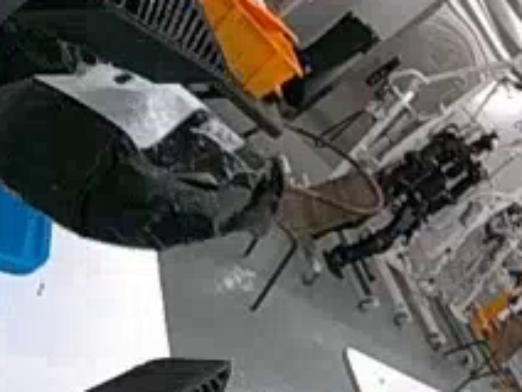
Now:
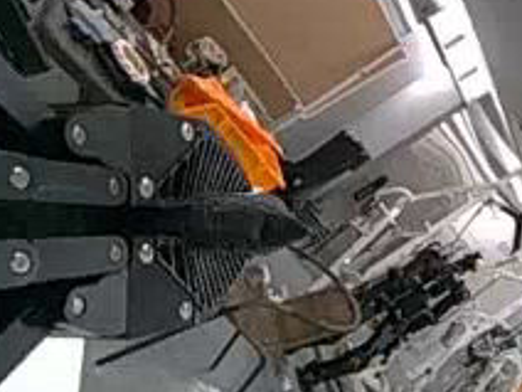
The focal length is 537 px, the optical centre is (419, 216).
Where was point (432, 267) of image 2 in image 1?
[448, 149]
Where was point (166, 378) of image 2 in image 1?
[206, 264]
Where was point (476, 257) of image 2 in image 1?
[492, 137]
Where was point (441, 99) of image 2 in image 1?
out of view
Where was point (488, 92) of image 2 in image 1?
out of view
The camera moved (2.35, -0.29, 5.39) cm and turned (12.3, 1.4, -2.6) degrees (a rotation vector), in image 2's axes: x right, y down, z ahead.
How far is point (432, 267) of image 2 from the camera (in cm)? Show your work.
Match in image 1: (448, 149)
Lens distortion: small
Without the rotation = (448, 149) rotated by (-12.3, -1.4, 2.6) degrees = (435, 266)
Disparity in x = 435 - 432 = 3 px, too small to triangulate
Estimated depth ≈ 324.4 cm
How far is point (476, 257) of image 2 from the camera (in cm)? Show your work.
Match in image 1: (492, 137)
Lens distortion: small
Without the rotation = (492, 137) rotated by (-12.3, -1.4, 2.6) degrees = (479, 256)
Disparity in x = 479 - 476 = 3 px, too small to triangulate
Estimated depth ≈ 331.1 cm
